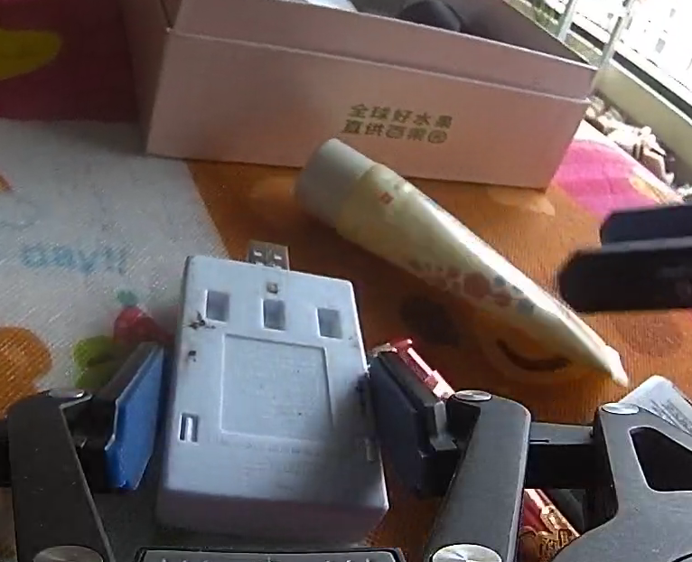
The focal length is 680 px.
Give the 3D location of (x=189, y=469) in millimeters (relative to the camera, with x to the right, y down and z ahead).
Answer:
(-29, 36, 123)

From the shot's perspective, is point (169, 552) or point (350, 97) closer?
point (169, 552)

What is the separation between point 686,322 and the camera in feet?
0.898

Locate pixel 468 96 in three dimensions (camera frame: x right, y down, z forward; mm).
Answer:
(52, -76, 273)

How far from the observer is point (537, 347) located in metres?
0.211

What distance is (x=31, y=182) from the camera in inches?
8.16

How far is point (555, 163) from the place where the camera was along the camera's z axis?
31.9cm

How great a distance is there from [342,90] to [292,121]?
0.023 m

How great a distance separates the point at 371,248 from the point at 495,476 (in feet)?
0.473

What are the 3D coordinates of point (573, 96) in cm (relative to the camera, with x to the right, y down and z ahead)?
(10.8, -8.3, 29.6)

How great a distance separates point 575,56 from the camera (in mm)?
301

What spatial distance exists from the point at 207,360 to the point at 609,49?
2.398m

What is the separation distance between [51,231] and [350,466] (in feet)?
0.398

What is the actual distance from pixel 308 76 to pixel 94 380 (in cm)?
13.9

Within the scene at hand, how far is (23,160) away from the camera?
215 millimetres

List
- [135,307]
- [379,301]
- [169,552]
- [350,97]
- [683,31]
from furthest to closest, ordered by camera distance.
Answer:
1. [683,31]
2. [350,97]
3. [379,301]
4. [135,307]
5. [169,552]

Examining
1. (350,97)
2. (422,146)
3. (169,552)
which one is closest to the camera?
(169,552)

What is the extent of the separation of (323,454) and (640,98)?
93.15 inches

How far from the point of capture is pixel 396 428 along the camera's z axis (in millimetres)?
122

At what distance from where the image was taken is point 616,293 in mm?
180

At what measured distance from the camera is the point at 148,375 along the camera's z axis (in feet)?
0.417

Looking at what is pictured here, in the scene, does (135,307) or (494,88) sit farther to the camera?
(494,88)

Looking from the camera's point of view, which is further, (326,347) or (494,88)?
(494,88)
